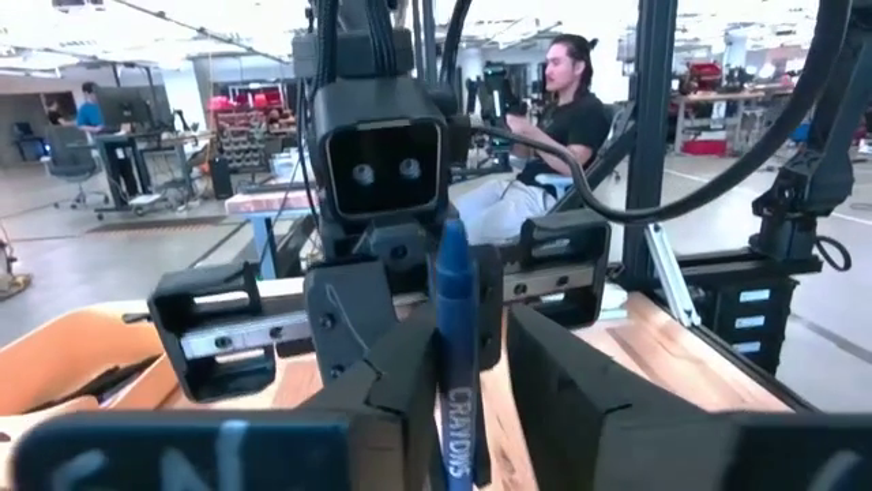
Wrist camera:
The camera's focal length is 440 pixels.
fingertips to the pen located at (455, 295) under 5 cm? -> yes
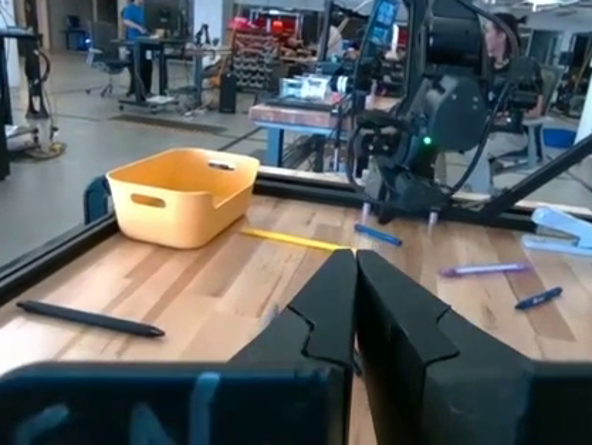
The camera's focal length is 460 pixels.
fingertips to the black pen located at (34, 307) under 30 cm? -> no
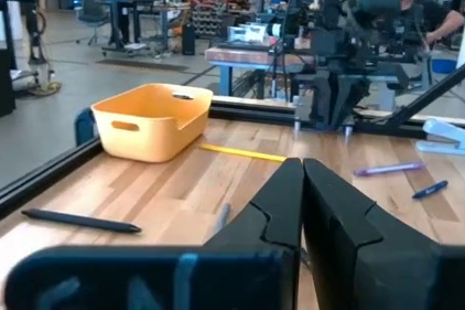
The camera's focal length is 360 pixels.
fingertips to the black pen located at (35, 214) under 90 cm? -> yes
